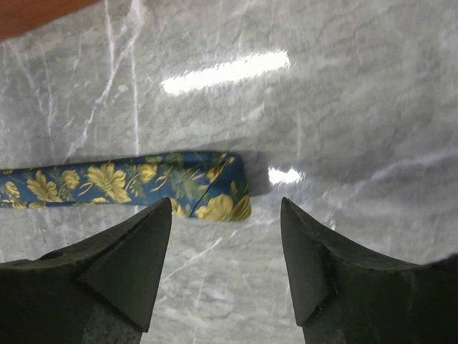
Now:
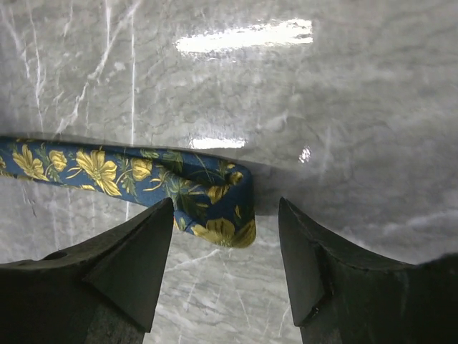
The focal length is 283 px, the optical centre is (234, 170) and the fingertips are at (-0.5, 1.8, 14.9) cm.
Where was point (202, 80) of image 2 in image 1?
[193, 88]
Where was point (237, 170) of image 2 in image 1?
[230, 156]
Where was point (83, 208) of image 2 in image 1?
[93, 225]
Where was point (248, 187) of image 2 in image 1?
[240, 166]
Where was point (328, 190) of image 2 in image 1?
[306, 162]
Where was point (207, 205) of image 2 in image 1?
[208, 185]
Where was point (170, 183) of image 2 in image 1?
[175, 174]
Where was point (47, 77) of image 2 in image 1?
[58, 108]
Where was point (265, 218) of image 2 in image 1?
[259, 198]
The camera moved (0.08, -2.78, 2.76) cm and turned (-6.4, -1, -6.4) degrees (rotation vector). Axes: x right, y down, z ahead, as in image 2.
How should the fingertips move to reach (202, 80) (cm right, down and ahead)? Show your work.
Match in image 1: (193, 88)
Lens distortion: small
Corrected for the turn = (193, 88) rotated by (6.4, 1, 6.4) degrees = (208, 49)
Disparity in y = 49 - 80 = -31 px
Pixels from centre = 49 - 170 = -121 px
Depth = (focal length · move down - pixels from centre · move ahead) / disparity = (283 · (-2.78) - (-121) · 2.76) / (-31) = (-786.74 - (-333.96)) / (-31) = -452.78 / (-31) = 14.6 cm
Right of the camera = (x - centre x) · depth / focal length = (202 - 234) · 14.6 / 283 = -1.7 cm
Down from the camera = (y - centre y) · depth / focal length = (80 - 170) · 14.6 / 283 = -4.6 cm
From the fingertips = (right, down, depth) - fingertips = (-1.7, -4.6, 14.6) - (-0.5, 1.8, 14.9) = (-1.2, -6.4, -0.3) cm
Between the fingers? no
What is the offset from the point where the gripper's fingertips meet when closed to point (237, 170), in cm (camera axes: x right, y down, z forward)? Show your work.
Match in image 1: (230, 156)
Lens distortion: small
Corrected for the turn = (230, 156) rotated by (6.4, 1, 6.4) degrees = (238, 124)
Disparity in y = 124 - 170 = -46 px
Pixels from centre = 124 - 170 = -46 px
Depth = (focal length · move down - pixels from centre · move ahead) / disparity = (283 · (-2.78) - (-46) · 2.76) / (-46) = (-786.74 - (-126.96)) / (-46) = -659.78 / (-46) = 14.3 cm
Right of the camera = (x - centre x) · depth / focal length = (237 - 234) · 14.3 / 283 = 0.2 cm
Down from the camera = (y - centre y) · depth / focal length = (170 - 170) · 14.3 / 283 = 0.0 cm
From the fingertips = (right, down, depth) - fingertips = (0.2, 0.0, 14.3) - (-0.5, 1.8, 14.9) = (0.7, -1.8, -0.6) cm
Between the fingers? maybe
